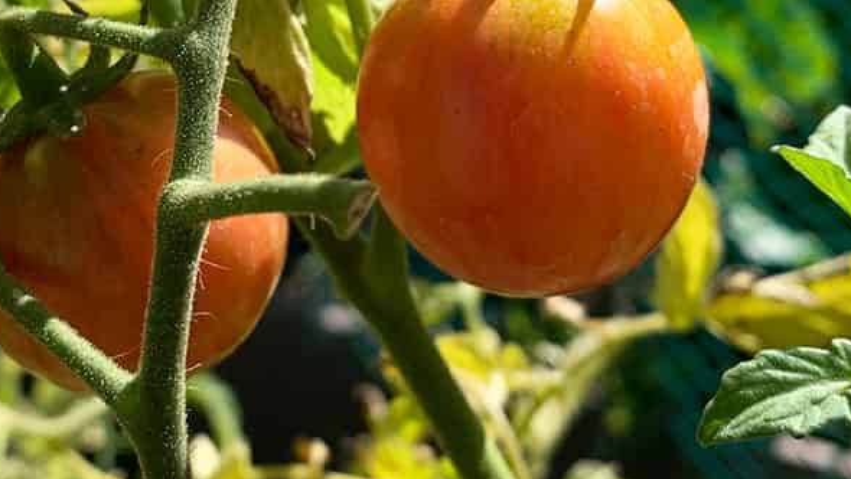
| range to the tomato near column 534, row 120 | 428 mm. |
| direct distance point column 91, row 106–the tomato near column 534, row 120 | 85 mm. |
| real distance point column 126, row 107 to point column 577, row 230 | 85 mm. |
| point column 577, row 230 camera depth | 432 mm. |
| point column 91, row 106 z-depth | 471 mm. |
